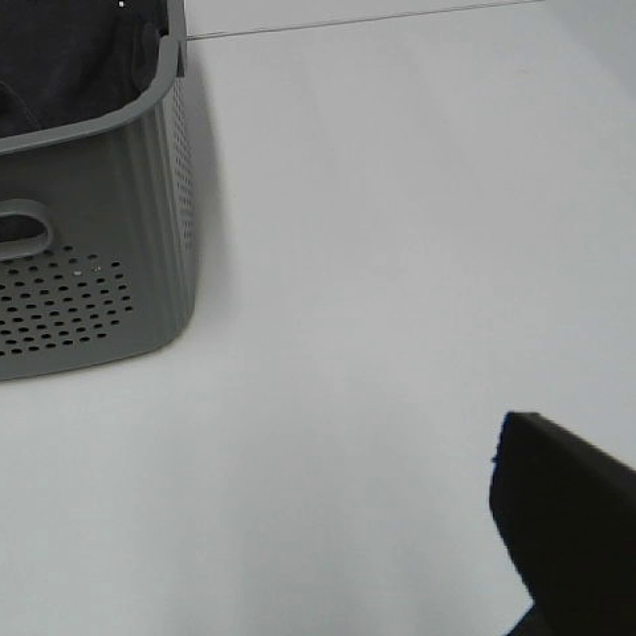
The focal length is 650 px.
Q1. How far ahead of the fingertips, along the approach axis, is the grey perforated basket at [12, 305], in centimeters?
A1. Around 24 cm

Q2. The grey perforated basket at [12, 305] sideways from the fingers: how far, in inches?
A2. 5 in to the left

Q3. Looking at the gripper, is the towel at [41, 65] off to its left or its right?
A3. Left

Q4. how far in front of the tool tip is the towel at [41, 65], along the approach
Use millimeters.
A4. Around 398 mm

